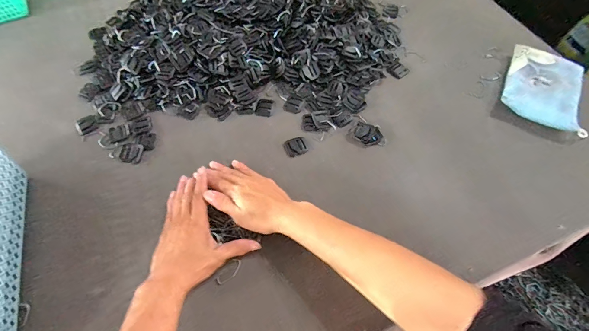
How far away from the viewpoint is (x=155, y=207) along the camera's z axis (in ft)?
1.476

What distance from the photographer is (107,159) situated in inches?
18.72

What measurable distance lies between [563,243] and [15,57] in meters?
0.943

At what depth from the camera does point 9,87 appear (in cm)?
54.2

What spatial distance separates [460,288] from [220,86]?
45.3 cm

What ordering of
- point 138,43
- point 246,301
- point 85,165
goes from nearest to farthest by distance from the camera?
1. point 246,301
2. point 85,165
3. point 138,43

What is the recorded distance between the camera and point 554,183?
490 mm

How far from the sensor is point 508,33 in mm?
615

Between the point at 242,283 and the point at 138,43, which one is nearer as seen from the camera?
the point at 242,283

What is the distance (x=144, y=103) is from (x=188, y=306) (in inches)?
13.45

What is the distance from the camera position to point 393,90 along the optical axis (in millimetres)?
557

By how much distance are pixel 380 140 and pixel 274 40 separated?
10.47 inches

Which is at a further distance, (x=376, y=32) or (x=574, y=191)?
(x=376, y=32)

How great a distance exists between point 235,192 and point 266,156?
0.100 metres

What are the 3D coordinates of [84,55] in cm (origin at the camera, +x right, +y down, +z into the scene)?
(-40.2, -21.2, 59.7)

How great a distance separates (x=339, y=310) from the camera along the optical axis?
374mm

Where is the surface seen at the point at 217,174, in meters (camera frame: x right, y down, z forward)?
(-0.108, 0.013, 0.437)

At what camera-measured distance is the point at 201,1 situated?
0.598 meters

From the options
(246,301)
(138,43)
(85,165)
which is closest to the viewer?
(246,301)

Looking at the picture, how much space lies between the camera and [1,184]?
0.389 m

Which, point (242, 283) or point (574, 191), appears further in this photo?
point (574, 191)

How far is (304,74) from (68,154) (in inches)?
15.67

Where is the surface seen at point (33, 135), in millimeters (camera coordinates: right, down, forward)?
(-409, -46, 488)
